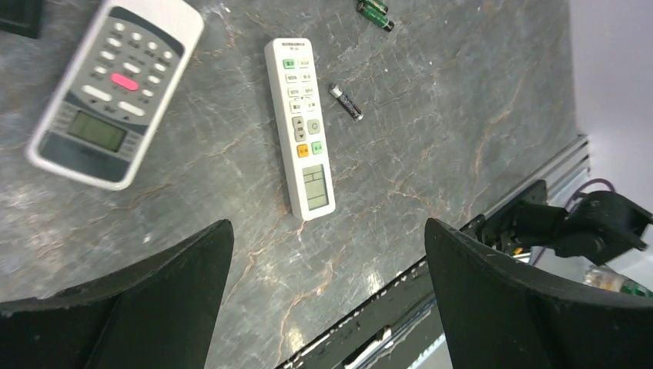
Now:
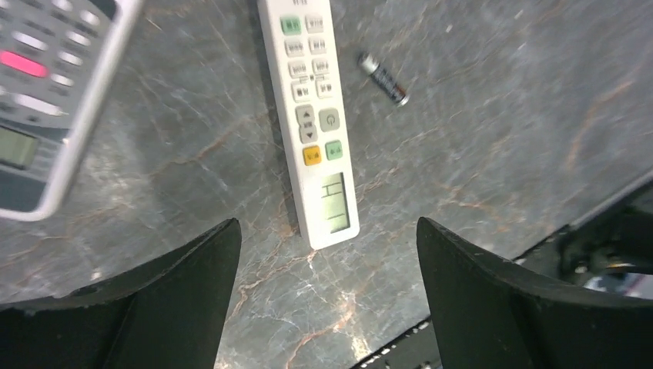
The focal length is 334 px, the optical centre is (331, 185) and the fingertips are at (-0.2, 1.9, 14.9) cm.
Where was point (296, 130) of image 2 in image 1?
[292, 132]
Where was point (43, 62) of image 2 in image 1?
[136, 81]
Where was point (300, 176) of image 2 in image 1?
[295, 165]
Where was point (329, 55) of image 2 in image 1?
[313, 83]
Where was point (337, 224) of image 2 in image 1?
[320, 202]
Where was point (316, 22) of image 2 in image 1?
[305, 62]
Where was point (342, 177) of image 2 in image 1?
[322, 168]
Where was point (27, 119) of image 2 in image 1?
[122, 118]
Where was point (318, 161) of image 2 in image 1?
[307, 154]
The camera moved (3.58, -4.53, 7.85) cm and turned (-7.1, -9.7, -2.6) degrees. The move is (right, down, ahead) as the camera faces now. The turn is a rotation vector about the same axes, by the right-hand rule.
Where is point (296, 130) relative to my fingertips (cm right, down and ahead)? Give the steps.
In image 1: (292, 132)
Lens distortion: small
Without the rotation = (292, 132) rotated by (7.1, 9.7, 2.6) degrees = (352, 88)
Parallax in x = 352 - 296 = 56 px
Pixels from centre = 352 - 331 = 21 px
Depth = (focal length · move right - pixels from centre · move ahead) / parallax = (334 · 3.58 - 21 · 7.85) / 56 = (1195.72 - 164.85) / 56 = 1030.87 / 56 = 18.4 cm
Right of the camera = (x - centre x) · depth / focal length = (296 - 331) · 18.4 / 334 = -1.9 cm
Down from the camera = (y - centre y) · depth / focal length = (130 - 185) · 18.4 / 334 = -3.0 cm
Offset = (right, down, depth) - fingertips = (-1.9, -3.0, 18.4) - (-0.2, 1.9, 14.9) = (-1.7, -4.9, 3.5) cm
Between the fingers? no
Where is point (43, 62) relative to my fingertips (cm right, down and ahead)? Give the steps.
In image 1: (136, 81)
Lens distortion: small
Without the rotation = (136, 81) rotated by (7.1, 9.7, 2.6) degrees = (204, 36)
Parallax in x = 204 - 43 = 161 px
Pixels from centre = 204 - 331 = -127 px
Depth = (focal length · move right - pixels from centre · move ahead) / parallax = (334 · 3.58 - (-127) · 7.85) / 161 = (1195.72 - (-996.95)) / 161 = 2192.67 / 161 = 13.6 cm
Right of the camera ≈ -11.9 cm
Down from the camera ≈ -5.1 cm
Offset = (right, down, depth) - fingertips = (-11.9, -5.1, 13.6) - (-0.2, 1.9, 14.9) = (-11.7, -7.0, -1.3) cm
Between the fingers? no
